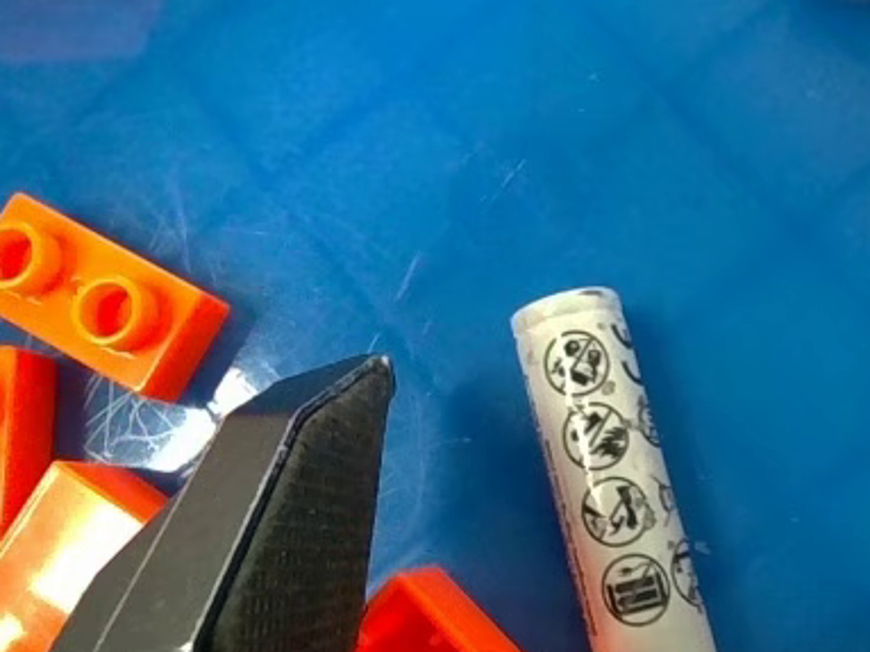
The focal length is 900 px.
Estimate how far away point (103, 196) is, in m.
0.130
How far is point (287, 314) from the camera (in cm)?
12.6
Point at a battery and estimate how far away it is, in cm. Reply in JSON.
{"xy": [632, 566], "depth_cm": 10.5}
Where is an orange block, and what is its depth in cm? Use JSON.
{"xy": [42, 271], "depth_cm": 11.5}
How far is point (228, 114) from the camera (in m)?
0.132
